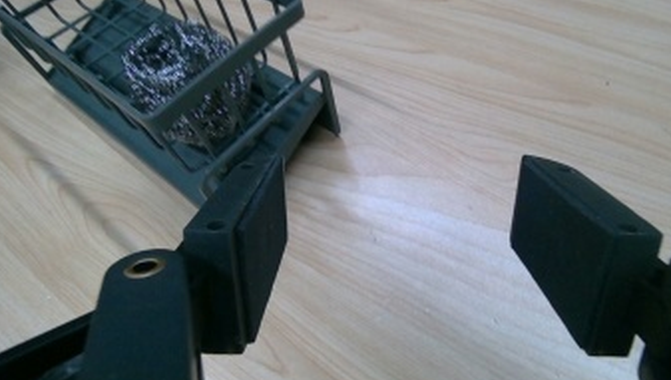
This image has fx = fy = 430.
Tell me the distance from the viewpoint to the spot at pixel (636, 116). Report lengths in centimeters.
25.4 centimeters
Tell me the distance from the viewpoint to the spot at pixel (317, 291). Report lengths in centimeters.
23.2 centimeters
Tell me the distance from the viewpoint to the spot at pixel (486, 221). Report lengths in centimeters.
23.5 centimeters
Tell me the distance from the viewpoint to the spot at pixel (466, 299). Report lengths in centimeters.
21.5 centimeters
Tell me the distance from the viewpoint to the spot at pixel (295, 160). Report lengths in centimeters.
28.0 centimeters
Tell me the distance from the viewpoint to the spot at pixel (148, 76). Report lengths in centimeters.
20.0 centimeters
